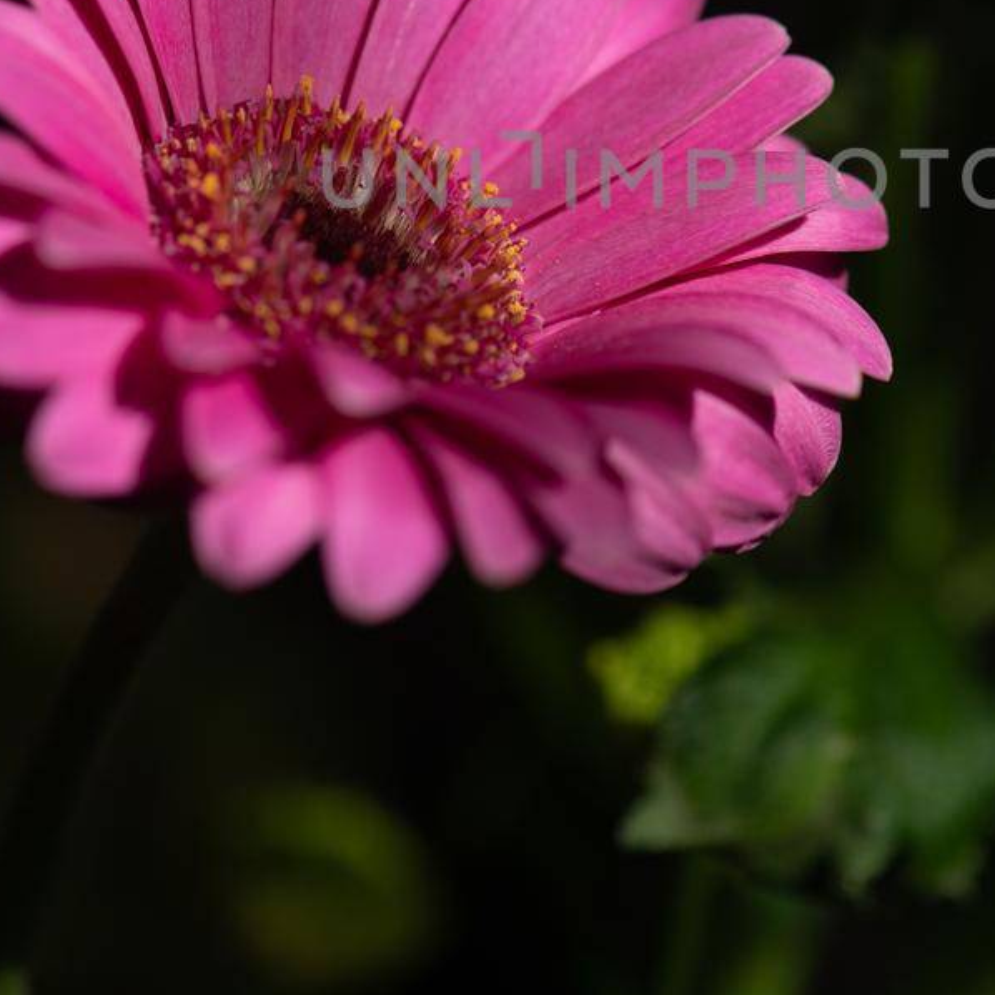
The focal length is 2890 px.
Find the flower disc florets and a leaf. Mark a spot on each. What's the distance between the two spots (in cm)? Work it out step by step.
Flower disc florets: pixel (346, 237), depth: about 22.8 cm
Leaf: pixel (836, 751), depth: about 23.7 cm
Gap in the image plane: about 5.7 cm
Depth gap = 23.7 - 22.8 = 0.9 cm
Straight-line distance = sqrt(gap in the image plane^2 + depth gap^2) = sqrt(5.7^2 + 0.9^2) = 5.8 cm
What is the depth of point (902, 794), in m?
0.236
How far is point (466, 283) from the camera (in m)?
0.228
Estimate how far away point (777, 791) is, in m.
0.232
